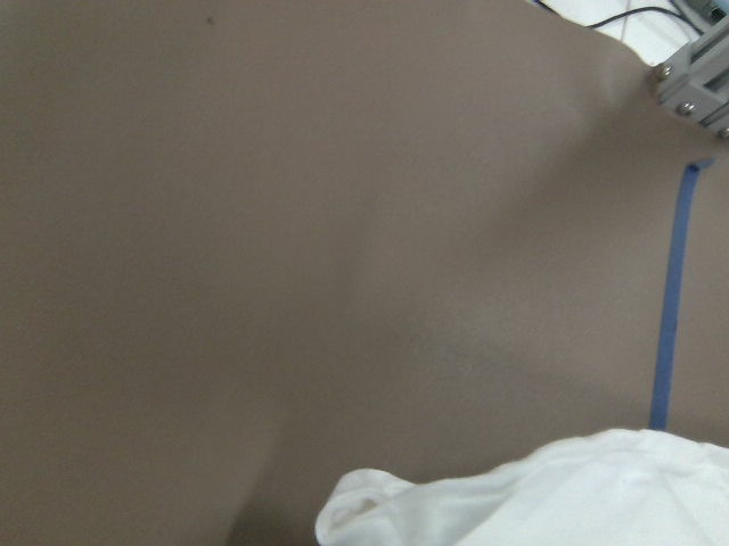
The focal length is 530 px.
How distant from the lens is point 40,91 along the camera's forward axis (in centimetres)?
22.0

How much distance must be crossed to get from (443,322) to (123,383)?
0.13 m

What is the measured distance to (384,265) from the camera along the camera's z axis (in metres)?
0.24

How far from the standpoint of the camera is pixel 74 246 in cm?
20.5

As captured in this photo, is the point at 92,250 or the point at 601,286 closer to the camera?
the point at 92,250

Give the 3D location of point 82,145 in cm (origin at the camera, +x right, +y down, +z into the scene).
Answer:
(-11.7, -5.4, 21.8)

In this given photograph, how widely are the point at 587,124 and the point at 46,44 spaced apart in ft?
0.90

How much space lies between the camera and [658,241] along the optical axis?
29.0 centimetres

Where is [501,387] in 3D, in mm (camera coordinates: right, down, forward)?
(61, 50, 237)

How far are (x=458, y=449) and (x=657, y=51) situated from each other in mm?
475

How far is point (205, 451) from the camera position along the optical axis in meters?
0.20

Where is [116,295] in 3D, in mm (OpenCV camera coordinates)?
(-96, 7, 204)

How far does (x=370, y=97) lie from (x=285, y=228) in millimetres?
86

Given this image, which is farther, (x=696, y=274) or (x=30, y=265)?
(x=696, y=274)

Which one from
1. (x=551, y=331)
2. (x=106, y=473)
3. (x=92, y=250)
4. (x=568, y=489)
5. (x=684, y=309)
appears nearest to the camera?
(x=106, y=473)

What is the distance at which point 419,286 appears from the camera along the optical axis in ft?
0.79

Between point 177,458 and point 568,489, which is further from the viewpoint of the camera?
point 568,489

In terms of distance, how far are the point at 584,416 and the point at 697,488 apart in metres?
0.06

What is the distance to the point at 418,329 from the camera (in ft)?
0.77

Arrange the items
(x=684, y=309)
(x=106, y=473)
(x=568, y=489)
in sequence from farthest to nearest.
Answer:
(x=684, y=309) → (x=568, y=489) → (x=106, y=473)

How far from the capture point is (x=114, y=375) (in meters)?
0.20

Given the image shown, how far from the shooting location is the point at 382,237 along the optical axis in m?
0.24

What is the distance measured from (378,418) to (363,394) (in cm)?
1.1
